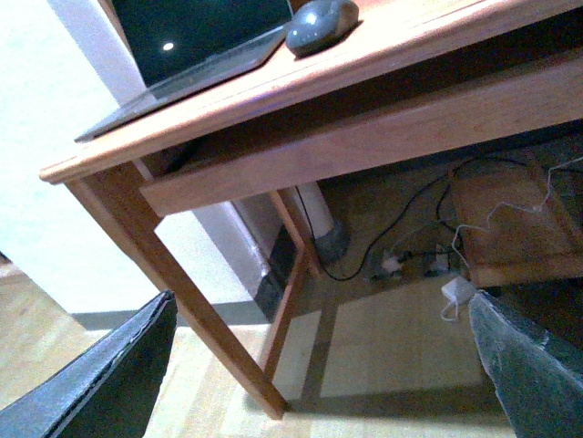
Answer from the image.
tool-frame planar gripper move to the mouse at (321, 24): Right: 17 millimeters, up: 62 millimeters
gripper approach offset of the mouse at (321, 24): 288 millimeters
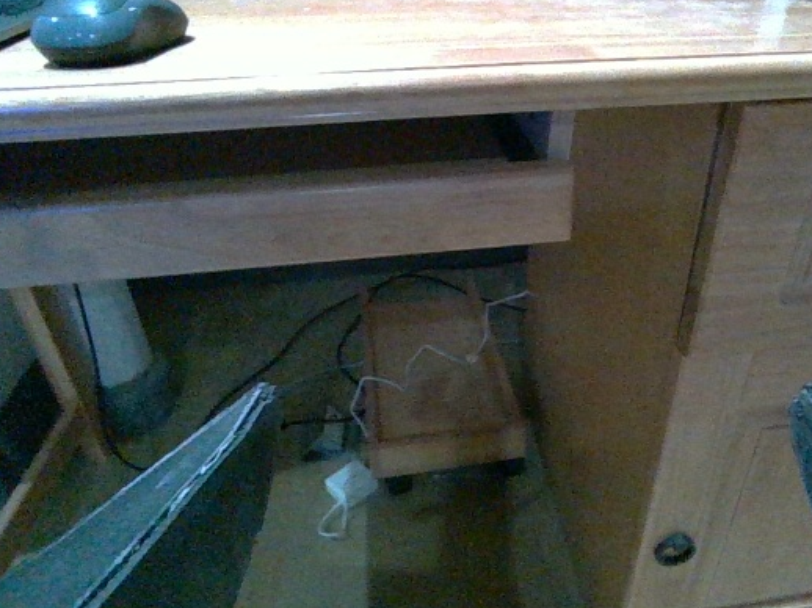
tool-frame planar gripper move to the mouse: Left: 203 millimeters, up: 20 millimeters
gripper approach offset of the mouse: 269 millimeters
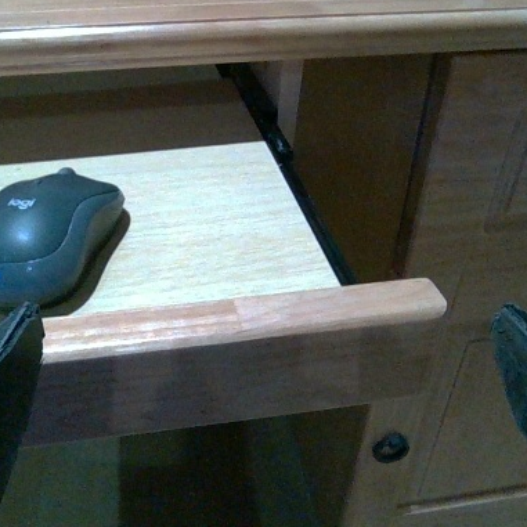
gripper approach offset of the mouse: 105 millimeters
